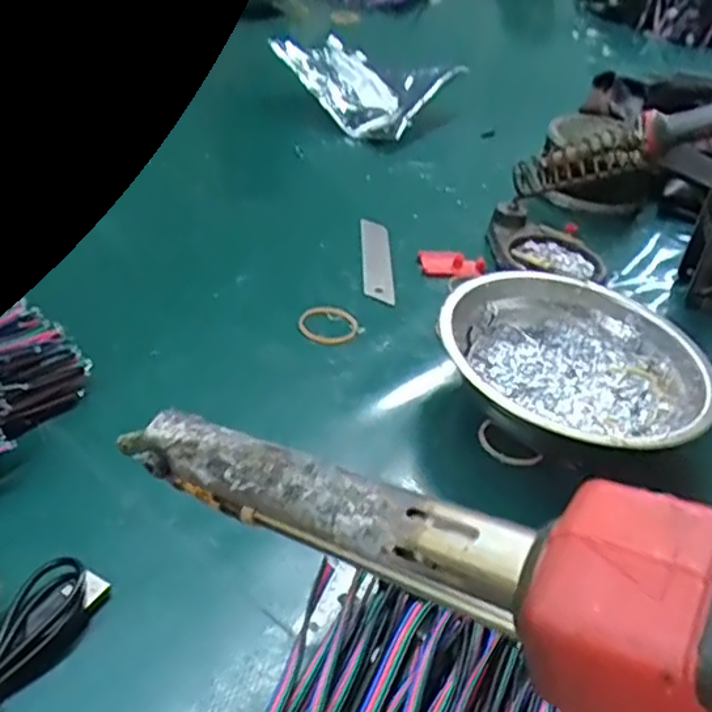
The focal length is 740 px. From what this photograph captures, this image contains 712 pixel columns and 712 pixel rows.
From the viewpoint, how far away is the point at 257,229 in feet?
1.70

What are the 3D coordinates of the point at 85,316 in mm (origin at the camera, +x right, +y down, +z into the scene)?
(-146, -22, 399)

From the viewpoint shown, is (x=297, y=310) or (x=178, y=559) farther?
(x=297, y=310)

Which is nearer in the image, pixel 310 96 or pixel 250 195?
pixel 250 195

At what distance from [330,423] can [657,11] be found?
1.19 m

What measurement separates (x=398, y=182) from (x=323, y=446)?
31.1cm

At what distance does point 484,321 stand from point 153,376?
17.1cm

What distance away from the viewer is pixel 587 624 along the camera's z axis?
0.09 meters

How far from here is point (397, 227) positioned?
0.52 meters

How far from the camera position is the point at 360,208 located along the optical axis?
53.9 cm

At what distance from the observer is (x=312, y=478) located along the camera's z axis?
13.1cm

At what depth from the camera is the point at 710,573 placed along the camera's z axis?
9.2 cm

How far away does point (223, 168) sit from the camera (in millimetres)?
572

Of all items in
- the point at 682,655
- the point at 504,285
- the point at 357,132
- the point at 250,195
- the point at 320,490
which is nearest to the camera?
the point at 682,655

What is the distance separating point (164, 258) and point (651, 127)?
0.31 metres

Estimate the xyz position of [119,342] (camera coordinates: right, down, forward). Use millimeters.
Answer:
(-123, -7, 385)

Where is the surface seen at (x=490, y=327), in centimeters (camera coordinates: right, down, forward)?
(7.1, -1.5, 39.3)

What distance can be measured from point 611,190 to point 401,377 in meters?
0.32

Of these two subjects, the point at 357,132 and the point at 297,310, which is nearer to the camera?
the point at 297,310

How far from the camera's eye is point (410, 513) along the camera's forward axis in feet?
0.39

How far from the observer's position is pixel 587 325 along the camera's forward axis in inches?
15.62

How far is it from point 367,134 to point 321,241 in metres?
0.22

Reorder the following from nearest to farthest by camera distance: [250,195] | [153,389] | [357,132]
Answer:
[153,389]
[250,195]
[357,132]
